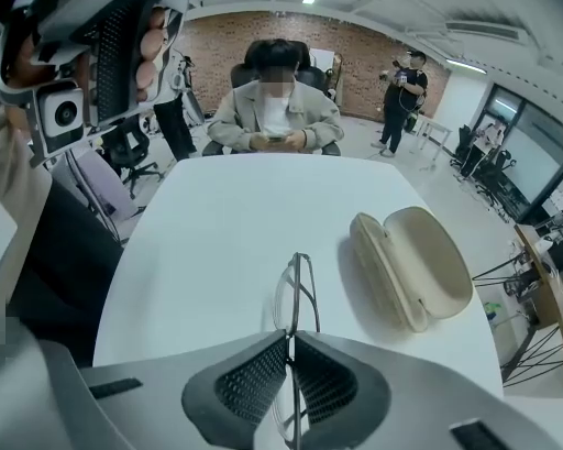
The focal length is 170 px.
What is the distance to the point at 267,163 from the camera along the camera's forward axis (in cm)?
39.6

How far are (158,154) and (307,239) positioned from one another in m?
3.217

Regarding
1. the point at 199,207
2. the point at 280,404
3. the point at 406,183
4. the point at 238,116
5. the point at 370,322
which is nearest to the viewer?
the point at 280,404

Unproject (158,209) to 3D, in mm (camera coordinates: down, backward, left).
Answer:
(-36, -283, 233)

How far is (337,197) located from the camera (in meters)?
0.315

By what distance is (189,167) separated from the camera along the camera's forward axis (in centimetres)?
38.6

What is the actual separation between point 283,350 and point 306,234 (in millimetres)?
178

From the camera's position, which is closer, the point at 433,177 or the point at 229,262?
the point at 229,262

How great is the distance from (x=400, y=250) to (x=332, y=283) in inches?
5.02

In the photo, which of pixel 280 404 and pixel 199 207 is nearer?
pixel 280 404

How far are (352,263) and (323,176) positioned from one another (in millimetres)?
220

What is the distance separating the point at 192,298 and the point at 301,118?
36.20 inches

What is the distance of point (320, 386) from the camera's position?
61 mm

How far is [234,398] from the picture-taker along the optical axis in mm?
48

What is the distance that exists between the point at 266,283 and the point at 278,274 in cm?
1.9

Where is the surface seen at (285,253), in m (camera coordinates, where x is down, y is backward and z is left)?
(0.039, -0.225, -0.005)

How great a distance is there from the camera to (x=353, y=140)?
2864 mm

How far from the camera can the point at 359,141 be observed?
9.412 ft

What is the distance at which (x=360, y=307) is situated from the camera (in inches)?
6.81

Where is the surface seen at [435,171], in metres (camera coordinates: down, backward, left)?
(-1.154, -2.441, -2.894)

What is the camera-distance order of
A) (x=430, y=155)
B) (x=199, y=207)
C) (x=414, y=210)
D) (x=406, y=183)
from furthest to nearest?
1. (x=430, y=155)
2. (x=406, y=183)
3. (x=199, y=207)
4. (x=414, y=210)

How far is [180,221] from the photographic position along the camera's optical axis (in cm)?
26.2
